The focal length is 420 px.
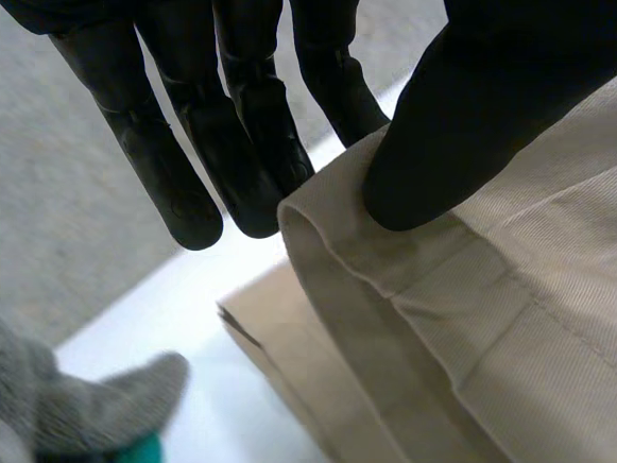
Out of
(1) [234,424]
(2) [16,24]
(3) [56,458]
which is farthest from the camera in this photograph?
(2) [16,24]

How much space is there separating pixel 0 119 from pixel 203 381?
16.76 inches

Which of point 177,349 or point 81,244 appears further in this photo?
point 81,244

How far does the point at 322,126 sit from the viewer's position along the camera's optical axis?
0.735m

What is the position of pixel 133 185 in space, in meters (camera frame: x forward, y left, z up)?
(0.589, 0.248, 0.065)

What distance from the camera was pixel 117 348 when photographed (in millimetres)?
455

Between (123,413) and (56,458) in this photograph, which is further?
(123,413)

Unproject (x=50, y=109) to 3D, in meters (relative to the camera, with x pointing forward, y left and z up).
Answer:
(0.527, 0.327, 0.154)

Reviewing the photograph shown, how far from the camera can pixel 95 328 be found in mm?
551

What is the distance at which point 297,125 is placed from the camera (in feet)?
2.334

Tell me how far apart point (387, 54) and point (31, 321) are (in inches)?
28.64

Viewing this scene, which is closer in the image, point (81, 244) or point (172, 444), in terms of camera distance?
point (172, 444)

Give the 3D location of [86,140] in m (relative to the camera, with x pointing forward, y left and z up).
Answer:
(0.552, 0.294, 0.120)

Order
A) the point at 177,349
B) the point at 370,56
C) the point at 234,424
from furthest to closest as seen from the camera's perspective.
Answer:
the point at 370,56 > the point at 177,349 > the point at 234,424

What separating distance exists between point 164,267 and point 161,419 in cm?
35.3

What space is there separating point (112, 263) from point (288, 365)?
40.8 cm

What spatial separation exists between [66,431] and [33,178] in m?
0.410

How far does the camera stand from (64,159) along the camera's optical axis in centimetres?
54.1

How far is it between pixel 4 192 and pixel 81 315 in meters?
0.186

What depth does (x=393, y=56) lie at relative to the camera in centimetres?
79.8

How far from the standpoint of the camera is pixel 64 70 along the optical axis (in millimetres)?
529

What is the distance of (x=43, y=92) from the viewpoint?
0.520 metres

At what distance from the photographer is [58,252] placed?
0.550m
